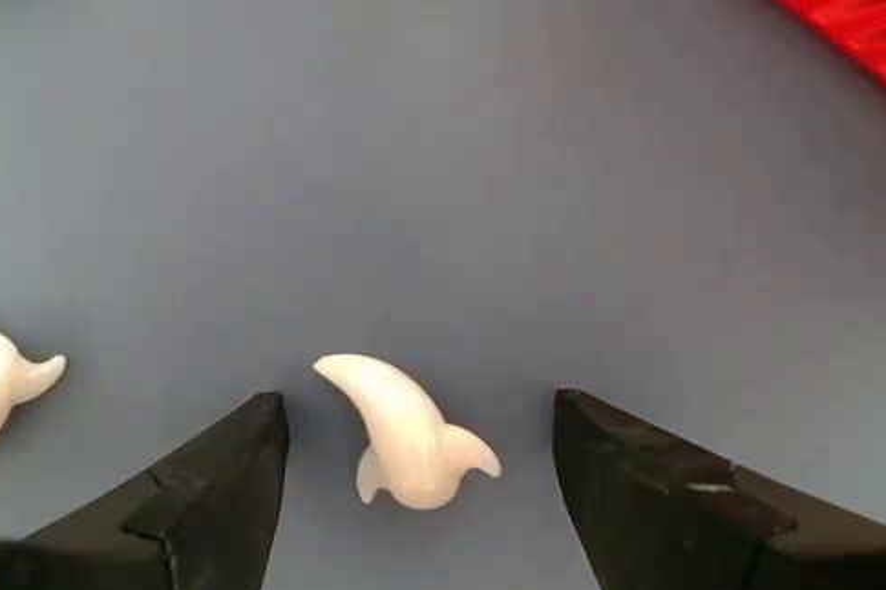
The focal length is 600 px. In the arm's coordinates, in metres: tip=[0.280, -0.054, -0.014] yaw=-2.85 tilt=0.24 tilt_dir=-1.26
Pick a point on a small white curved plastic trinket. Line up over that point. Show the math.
Small white curved plastic trinket: pixel (421, 455)
Going straight down, the gripper lands at: (416, 431)
Offset right in the picture ~ -0.001 m
Offset up in the picture ~ -0.002 m
Picture right, in the arm's axes = (cos(yaw), sin(yaw)) = (cos(-2.85), sin(-2.85)) = (-0.958, -0.287)
Picture up, in the arm's axes = (-sin(yaw), cos(yaw)) = (0.287, -0.958)
Move = offset right * picture right + offset up * picture up = -0.001 * (-0.958, -0.287) + (-0.002) * (0.287, -0.958) = (0.000, 0.002) m
Goal = tip + move = (0.280, -0.054) + (0.000, 0.002) = (0.280, -0.052) m
Distance to move = sqrt(0.000**2 + 0.002**2) = 0.002 m
Lined up already (within 0.02 m)? 0.002 < 0.02, so yes
